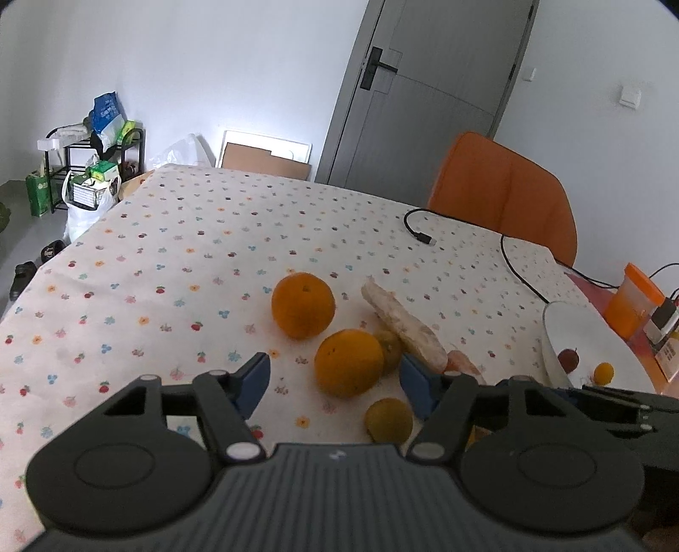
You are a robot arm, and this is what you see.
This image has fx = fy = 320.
Input: The orange chair located at x=505, y=191 — depth in cm? Answer in a sentence.
Output: Looking through the camera, the orange chair located at x=505, y=191 is about 69.5 cm away.
Input: Find which of point x=394, y=54 and the flowered tablecloth located at x=170, y=263 lies farther from the camera. Answer in a sentence.
Output: Looking at point x=394, y=54 and the flowered tablecloth located at x=170, y=263, the one further back is point x=394, y=54.
Input: How far is point x=394, y=54 to the greenish fruit located at x=389, y=421 in cm? Reply in plain English.
Output: Straight-line distance, point x=394, y=54 to the greenish fruit located at x=389, y=421: 164.0 cm.
Input: How far off is point x=120, y=87 from whoever took this picture in cm? Answer in a sentence.
Output: Seen from the camera, point x=120, y=87 lies at a depth of 117.1 cm.
Input: Depth estimate for the greenish fruit located at x=389, y=421, please. Use cm. Answer in a sentence.
Output: Seen from the camera, the greenish fruit located at x=389, y=421 lies at a depth of 15.5 cm.
Input: please estimate depth for point x=584, y=237
Use cm. Tell me briefly.
Output: Point x=584, y=237 is at a depth of 91.0 cm.
Input: Compare the depth of point x=352, y=260 and point x=137, y=185. Which is farther? Answer in a sentence.
Output: Between point x=137, y=185 and point x=352, y=260, the one that lies farther from the camera is point x=137, y=185.
